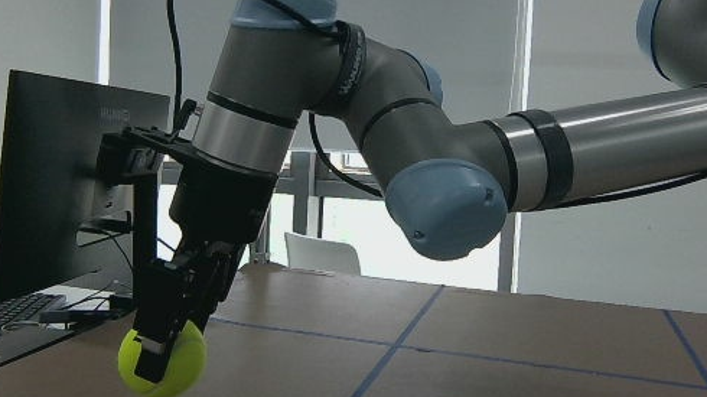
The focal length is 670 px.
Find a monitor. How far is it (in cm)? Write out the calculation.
Location: (62, 231)
Edge pixels: (68, 283), (89, 82)
Size in the image = sqrt((89 - 68)^2 + (283 - 82)^2) = 202 px
Physical size ≈ 31.9 cm
Depth = focal length * physical size / size in the image = 670 * 31.9 / 202 = 105.8 cm
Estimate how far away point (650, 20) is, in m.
0.657
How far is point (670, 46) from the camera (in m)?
0.635
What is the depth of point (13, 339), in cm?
95.3
